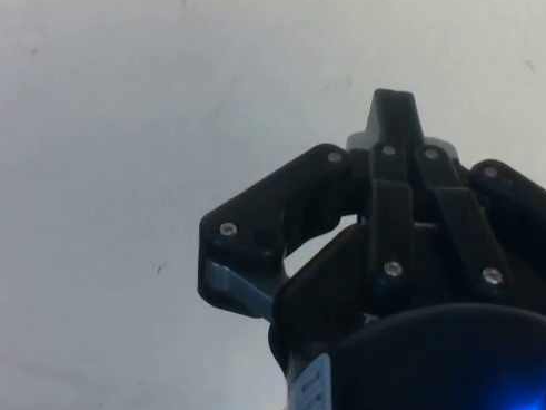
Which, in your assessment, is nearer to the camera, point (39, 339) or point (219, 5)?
point (219, 5)

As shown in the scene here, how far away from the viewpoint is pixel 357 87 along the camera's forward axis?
0.504 meters

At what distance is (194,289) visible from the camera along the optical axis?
64.0cm

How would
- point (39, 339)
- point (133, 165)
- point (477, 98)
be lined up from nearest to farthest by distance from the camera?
point (477, 98), point (133, 165), point (39, 339)

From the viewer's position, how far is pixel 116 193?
0.573 metres

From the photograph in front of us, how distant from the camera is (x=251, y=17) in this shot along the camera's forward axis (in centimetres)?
47.5

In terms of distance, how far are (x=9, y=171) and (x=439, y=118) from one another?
0.347m

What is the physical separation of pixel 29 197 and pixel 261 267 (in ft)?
1.550

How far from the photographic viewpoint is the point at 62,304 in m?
0.657

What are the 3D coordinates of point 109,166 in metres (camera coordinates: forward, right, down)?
(0.557, -0.132, -0.031)

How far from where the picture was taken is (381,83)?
50.2 centimetres

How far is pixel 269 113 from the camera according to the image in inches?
20.51

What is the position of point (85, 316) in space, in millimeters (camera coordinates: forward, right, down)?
(666, -182, 109)

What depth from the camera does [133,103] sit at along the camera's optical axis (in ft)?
1.706

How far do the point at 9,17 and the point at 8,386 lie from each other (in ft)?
1.382

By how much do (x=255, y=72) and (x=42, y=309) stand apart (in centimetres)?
32.8

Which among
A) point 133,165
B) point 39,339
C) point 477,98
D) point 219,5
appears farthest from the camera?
point 39,339

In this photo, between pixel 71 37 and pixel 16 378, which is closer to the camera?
pixel 71 37

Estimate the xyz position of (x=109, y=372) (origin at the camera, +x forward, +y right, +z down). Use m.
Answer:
(0.718, -0.171, 0.176)

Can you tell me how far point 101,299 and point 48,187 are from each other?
13.2 centimetres

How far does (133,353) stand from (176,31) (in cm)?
35.5

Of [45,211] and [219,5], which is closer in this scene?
[219,5]

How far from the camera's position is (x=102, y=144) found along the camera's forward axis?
54.4cm
